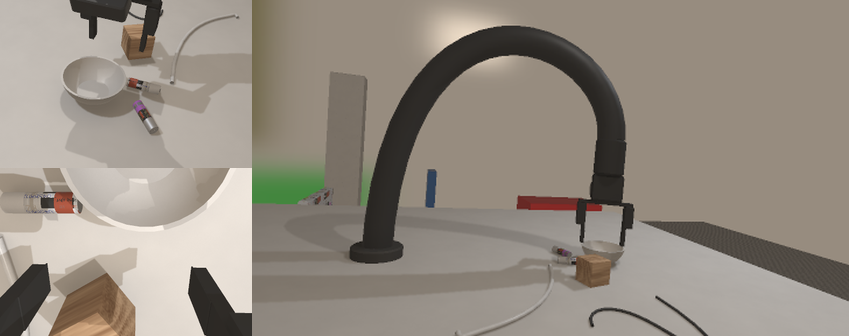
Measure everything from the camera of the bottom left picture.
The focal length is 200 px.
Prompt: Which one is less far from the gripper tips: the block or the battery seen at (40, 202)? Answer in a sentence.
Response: The block sits closer.

